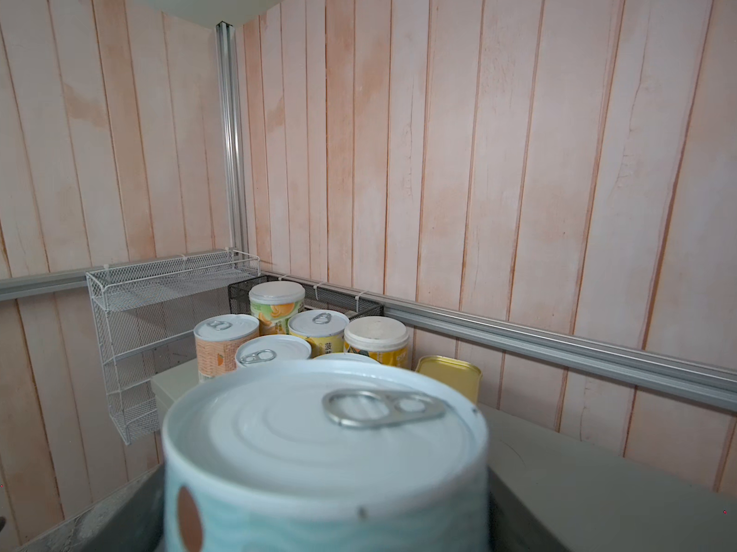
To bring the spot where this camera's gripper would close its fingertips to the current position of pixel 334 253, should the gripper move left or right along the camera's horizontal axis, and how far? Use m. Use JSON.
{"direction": "left", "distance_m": 0.060}

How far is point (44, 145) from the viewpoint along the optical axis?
17.90 inches

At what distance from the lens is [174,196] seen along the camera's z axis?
640 millimetres

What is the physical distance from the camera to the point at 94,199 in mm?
521

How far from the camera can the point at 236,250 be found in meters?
0.768

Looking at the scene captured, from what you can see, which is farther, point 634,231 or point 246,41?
point 246,41

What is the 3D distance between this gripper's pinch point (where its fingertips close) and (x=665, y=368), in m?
0.440

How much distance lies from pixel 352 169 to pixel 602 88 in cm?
35.6

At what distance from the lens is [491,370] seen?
0.520 meters

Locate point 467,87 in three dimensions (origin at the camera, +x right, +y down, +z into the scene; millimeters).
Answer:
(138, -257, 471)

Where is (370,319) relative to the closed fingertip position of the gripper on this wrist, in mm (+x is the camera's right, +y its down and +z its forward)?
(16, -4, 251)

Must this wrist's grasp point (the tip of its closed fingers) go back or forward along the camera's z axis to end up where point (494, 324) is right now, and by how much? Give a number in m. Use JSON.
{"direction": "forward", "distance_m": 0.384}

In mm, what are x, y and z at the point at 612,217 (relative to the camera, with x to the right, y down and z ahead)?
(283, -65, 418)

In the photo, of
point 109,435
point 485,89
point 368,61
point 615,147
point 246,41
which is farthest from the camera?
point 246,41

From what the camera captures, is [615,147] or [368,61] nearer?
[615,147]

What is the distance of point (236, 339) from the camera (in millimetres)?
317

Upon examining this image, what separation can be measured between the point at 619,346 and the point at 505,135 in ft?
0.924

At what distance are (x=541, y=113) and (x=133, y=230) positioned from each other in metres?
0.737

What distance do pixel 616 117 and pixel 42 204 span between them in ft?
2.829

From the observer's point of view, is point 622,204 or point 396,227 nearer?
point 622,204

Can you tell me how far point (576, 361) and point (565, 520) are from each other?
23.3cm

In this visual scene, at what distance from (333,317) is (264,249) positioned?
449mm

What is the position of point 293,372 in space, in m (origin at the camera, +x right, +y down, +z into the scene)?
(-0.024, 0.028, 0.094)

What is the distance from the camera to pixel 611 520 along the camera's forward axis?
0.235 meters

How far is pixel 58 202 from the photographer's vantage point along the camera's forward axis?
0.479 m

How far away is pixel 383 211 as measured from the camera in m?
0.576

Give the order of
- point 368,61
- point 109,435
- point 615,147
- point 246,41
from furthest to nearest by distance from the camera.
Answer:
1. point 246,41
2. point 109,435
3. point 368,61
4. point 615,147
